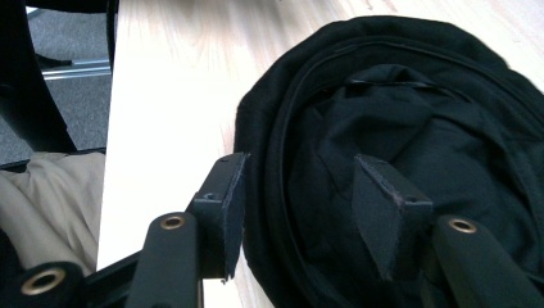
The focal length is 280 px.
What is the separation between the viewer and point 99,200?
0.282 metres

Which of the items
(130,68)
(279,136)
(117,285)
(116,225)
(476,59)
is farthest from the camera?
(130,68)

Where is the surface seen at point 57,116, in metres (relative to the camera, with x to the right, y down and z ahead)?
(-0.308, -0.056, 0.398)

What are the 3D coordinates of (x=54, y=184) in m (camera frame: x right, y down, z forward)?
(-0.224, 0.030, 0.286)

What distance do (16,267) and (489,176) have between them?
367 millimetres

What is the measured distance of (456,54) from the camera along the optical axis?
206mm

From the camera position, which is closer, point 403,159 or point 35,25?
point 403,159

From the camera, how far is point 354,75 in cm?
19.9

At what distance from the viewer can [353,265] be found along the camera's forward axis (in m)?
0.129

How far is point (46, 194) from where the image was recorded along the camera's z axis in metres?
0.279

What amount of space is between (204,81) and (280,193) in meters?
0.140

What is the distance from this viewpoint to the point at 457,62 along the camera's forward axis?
0.671 feet

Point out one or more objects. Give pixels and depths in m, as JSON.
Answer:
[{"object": "hat", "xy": [397, 128], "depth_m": 0.180}]

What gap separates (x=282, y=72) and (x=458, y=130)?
0.126 m

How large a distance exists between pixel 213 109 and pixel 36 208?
20.6 cm

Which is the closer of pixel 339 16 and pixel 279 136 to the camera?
pixel 279 136

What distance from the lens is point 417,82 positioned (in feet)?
0.668

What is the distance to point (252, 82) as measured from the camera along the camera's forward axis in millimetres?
237
